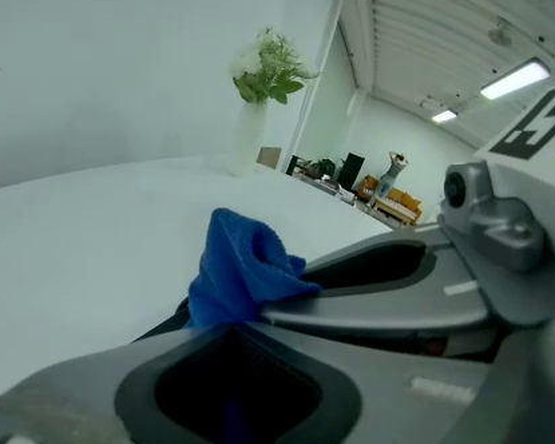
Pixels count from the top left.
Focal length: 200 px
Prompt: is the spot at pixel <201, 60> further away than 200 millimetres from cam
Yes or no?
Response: yes

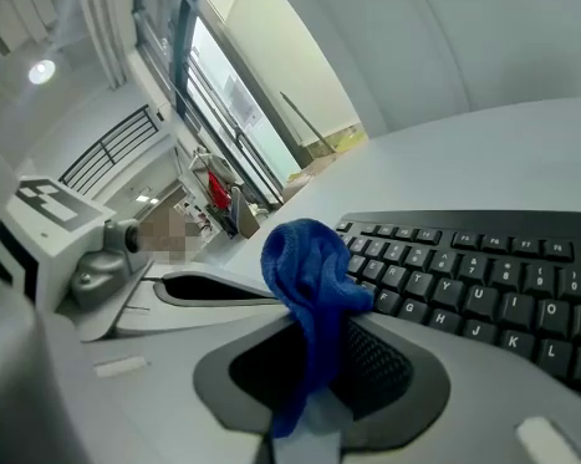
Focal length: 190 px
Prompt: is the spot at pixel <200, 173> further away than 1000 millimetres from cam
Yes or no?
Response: yes

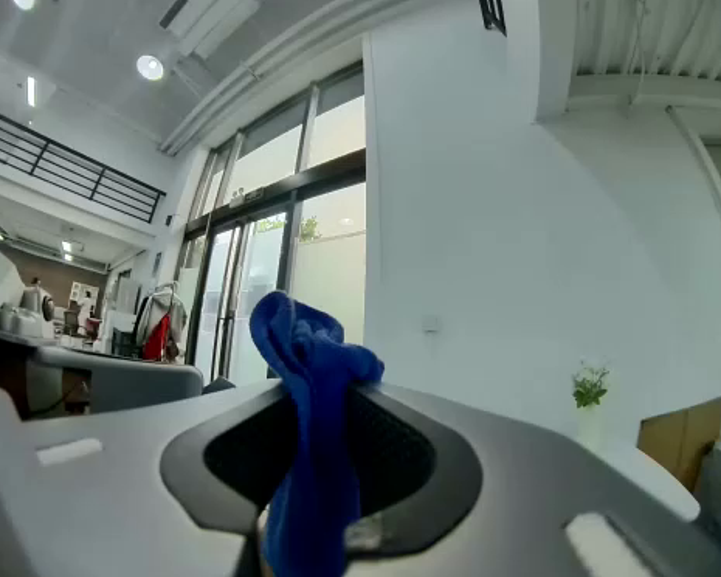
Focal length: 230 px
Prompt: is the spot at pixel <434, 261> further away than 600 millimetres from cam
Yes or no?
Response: yes

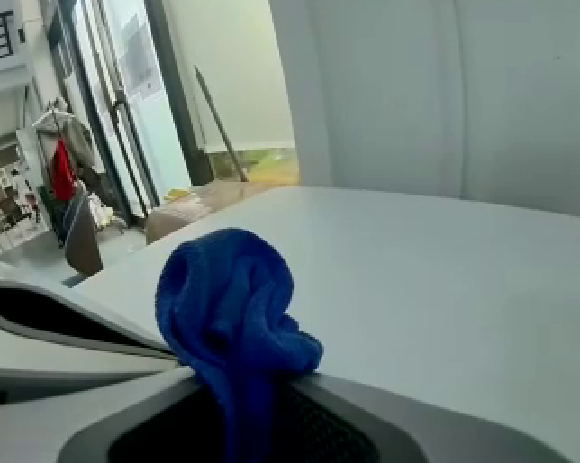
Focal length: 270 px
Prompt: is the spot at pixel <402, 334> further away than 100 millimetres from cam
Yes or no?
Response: yes

